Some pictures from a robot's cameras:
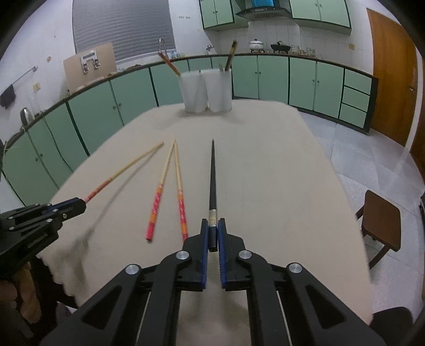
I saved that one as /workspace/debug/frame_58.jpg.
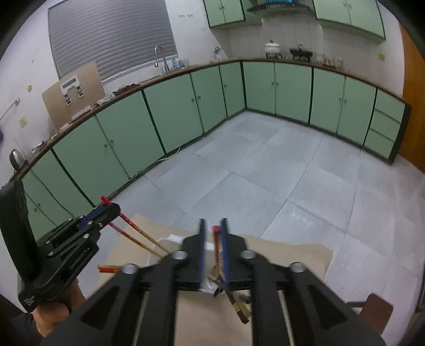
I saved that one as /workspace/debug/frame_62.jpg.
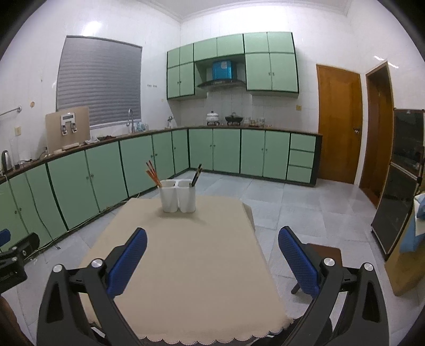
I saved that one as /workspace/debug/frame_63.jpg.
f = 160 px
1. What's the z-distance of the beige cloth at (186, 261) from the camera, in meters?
0.424
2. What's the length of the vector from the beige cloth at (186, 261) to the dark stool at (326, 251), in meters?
0.818
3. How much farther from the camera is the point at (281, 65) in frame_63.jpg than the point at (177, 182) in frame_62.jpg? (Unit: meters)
0.428
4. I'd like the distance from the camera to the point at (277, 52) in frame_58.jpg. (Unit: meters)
1.712
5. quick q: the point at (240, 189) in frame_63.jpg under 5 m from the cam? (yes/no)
Yes.
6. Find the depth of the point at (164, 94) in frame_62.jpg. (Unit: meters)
1.277
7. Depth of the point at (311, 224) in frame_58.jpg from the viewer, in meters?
0.153
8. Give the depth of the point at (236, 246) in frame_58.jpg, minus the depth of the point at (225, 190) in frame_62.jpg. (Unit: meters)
-1.122
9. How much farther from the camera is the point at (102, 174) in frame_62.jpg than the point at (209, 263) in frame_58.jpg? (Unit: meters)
1.045
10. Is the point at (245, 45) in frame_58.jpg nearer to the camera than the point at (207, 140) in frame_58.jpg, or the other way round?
point at (207, 140) in frame_58.jpg
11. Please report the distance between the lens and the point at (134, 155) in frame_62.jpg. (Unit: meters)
1.360
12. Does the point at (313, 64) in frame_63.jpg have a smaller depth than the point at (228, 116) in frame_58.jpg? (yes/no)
No.
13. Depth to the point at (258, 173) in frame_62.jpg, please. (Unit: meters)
1.279
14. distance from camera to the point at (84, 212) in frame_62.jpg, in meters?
1.151
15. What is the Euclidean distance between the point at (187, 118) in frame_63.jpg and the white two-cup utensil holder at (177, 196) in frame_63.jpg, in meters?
2.984
